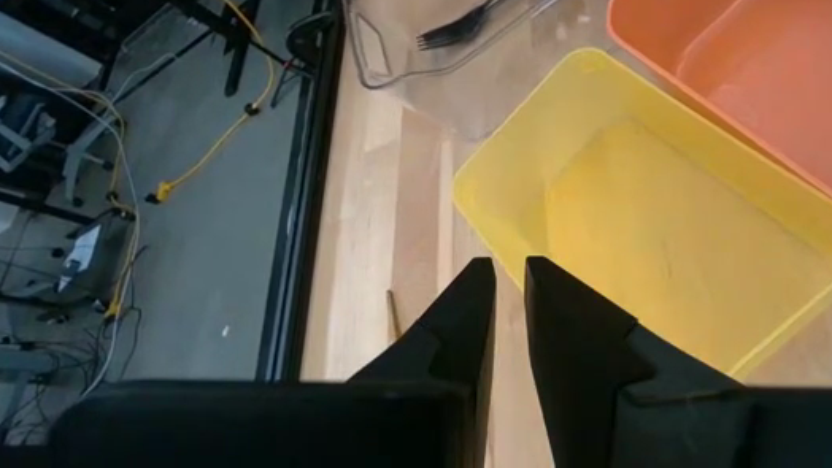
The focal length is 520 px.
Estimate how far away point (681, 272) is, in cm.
29.1
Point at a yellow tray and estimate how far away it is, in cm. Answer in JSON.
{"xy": [607, 184], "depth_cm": 33.9}
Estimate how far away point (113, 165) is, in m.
3.53
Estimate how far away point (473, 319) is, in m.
0.07
